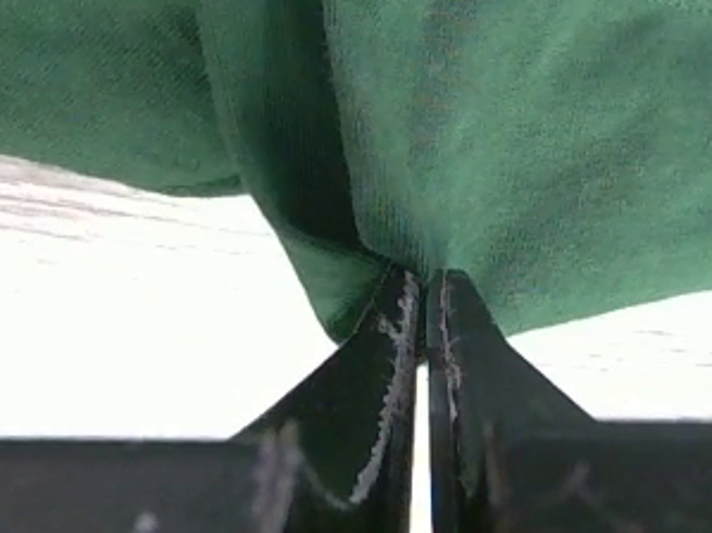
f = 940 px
Could you estimate how far the spot at column 448, row 77 is from the camera (cm)? Digits only. -> 14.8
What is the depth value of the spot at column 420, row 165 (cm)? Digits only. -> 15.2
At what distance from the camera does the spot at column 48, row 29 appear (cm)? Digits only. -> 13.4
Compute the depth of the spot at column 608, row 403 in camera coordinates. (in cm) Digits only. -> 23.9
